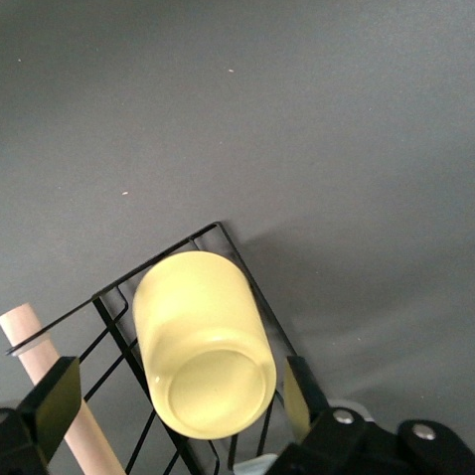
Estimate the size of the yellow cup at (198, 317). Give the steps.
Real size ~ 10.3 cm
Endpoints: (183, 252), (226, 436)
Size in pixels = sqrt((226 - 183)**2 + (436 - 252)**2) = 189 px
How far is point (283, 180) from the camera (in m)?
0.301
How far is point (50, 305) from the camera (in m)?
0.354
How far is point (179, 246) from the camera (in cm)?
32.0
